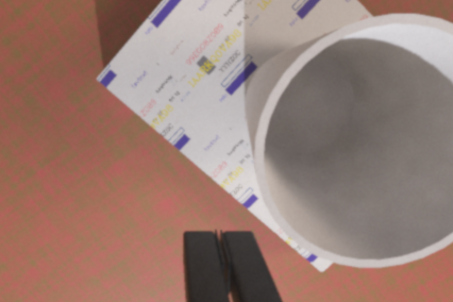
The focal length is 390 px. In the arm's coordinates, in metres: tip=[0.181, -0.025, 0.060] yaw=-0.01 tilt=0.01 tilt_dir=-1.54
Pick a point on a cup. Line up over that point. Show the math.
Cup: pixel (381, 138)
Spot straight below the gripper: (196, 151)
Error right in the image ≈ 0.085 m
Error up in the image ≈ 0.016 m
Image right, in the arm's axes = (cos(yaw), sin(yaw)) = (cos(-0.01), sin(-0.01)) = (1.000, -0.010)
Image up, in the arm's axes = (-sin(yaw), cos(yaw)) = (0.010, 1.000)
Move = error right * image right + error up * image up = 0.085 * (1.000, -0.010) + 0.016 * (0.010, 1.000) = (0.085, 0.015) m
Target = tip + move = (0.181, -0.025) + (0.085, 0.015) = (0.266, -0.010) m
Length of the move = sqrt(0.085^2 + 0.015^2) = 0.086 m
Lined up before the move (within 0.02 m)? 0.086 >= 0.02, so no
